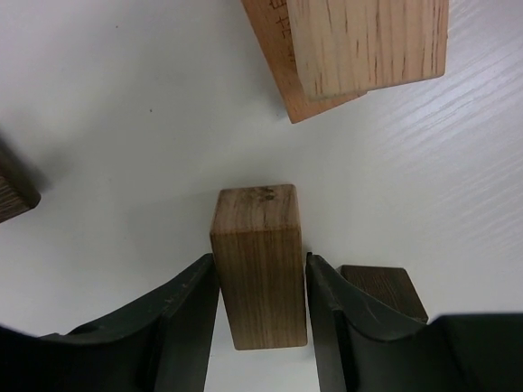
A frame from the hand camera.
Operator: Which direction, right or left from the camera's perspective, does the dark brown wood block seen at 256,234 travel if someone pushes it directly toward the dark brown rectangular wooden block seen at 12,194?
Robot: left
Operator: In the camera's image, would moving the dark brown wood block seen at 256,234 straight to the left head it toward the dark brown rectangular wooden block seen at 12,194?
Robot: yes
